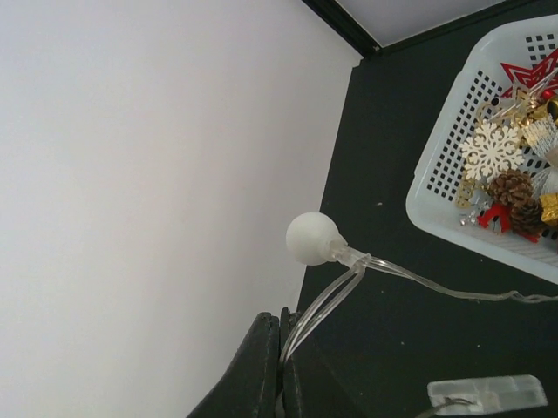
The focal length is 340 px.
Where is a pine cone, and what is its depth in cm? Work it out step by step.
Pixel: (510, 187)
Opposite edges: (510, 170), (510, 205)
Size in pixels = 205 − 170 = 35 px
True size ≈ 4.2 cm
Distance from the camera = focal length × true size / size in pixels = 340 × 4.2 / 35 = 40.8 cm
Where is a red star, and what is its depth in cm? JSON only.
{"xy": [526, 76], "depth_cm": 40.9}
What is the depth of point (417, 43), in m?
0.633
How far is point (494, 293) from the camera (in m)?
0.427
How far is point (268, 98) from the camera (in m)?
0.611
